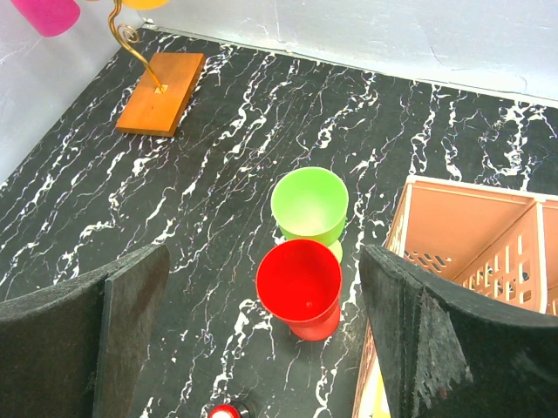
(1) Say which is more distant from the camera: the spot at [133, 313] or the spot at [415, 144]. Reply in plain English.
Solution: As for the spot at [133, 313] and the spot at [415, 144], the farther away is the spot at [415, 144].
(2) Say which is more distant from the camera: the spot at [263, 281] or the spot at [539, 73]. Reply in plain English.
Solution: As for the spot at [263, 281] and the spot at [539, 73], the farther away is the spot at [539, 73].
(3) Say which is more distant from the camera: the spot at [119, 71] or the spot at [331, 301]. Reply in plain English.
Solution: As for the spot at [119, 71] and the spot at [331, 301], the farther away is the spot at [119, 71].
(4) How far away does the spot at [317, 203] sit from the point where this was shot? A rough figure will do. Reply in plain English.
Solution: The range from the camera to the spot at [317, 203] is 395 mm.
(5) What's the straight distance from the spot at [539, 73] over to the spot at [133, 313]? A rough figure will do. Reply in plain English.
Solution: The distance separating the spot at [539, 73] and the spot at [133, 313] is roughly 705 mm.
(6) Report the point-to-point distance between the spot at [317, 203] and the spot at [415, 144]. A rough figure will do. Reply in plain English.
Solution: The spot at [317, 203] and the spot at [415, 144] are 272 mm apart.
